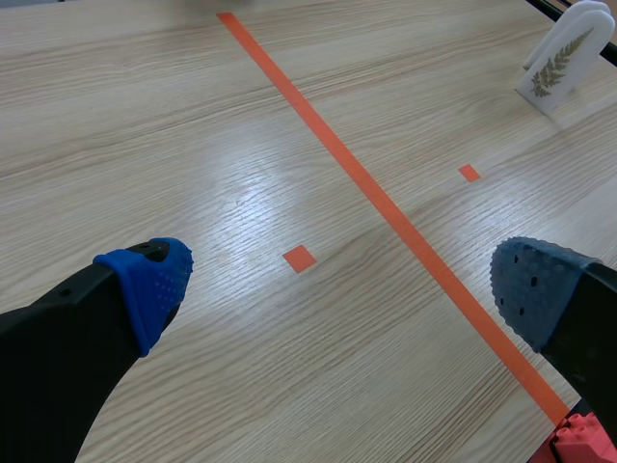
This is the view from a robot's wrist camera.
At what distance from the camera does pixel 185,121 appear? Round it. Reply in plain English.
I'd estimate 14 in.
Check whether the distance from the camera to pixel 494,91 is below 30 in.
yep
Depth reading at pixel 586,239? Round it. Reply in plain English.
Roughly 15 in.
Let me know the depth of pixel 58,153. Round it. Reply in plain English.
Its depth is about 12 in.
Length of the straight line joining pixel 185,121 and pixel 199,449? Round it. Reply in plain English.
About 11 in, straight-line.
